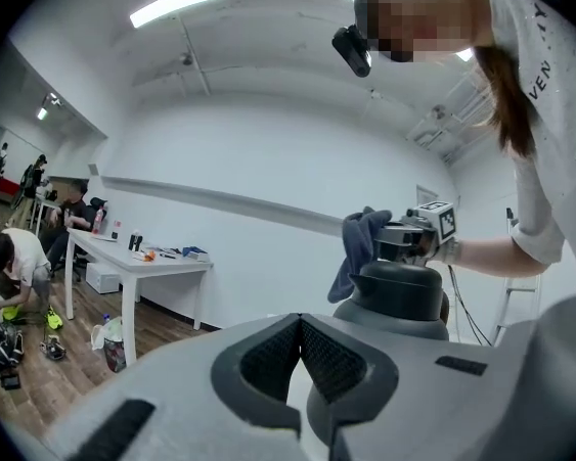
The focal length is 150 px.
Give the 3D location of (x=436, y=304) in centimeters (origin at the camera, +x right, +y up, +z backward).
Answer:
(13.7, -6.7, -9.8)

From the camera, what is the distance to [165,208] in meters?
1.643

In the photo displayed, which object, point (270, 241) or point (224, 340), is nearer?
point (224, 340)

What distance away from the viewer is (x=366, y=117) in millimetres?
1823

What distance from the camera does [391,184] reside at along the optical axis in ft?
5.395

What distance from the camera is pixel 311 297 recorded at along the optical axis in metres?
1.488

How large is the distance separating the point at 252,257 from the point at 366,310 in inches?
59.29

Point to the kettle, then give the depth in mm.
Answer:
[399, 296], 110 mm

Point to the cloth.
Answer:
[357,245]

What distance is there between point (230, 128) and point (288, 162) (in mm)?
932

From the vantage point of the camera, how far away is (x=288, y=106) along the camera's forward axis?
1.824 metres

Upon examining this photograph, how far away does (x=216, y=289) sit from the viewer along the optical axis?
1.496 m

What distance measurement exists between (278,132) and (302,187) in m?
0.809

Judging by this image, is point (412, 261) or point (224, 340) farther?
point (412, 261)

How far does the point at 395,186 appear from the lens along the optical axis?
164.2cm

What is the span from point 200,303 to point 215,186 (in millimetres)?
1284

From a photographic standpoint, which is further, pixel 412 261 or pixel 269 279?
pixel 269 279

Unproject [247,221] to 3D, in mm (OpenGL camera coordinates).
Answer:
(-433, 99, -1614)

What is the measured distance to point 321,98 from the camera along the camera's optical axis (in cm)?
178.1
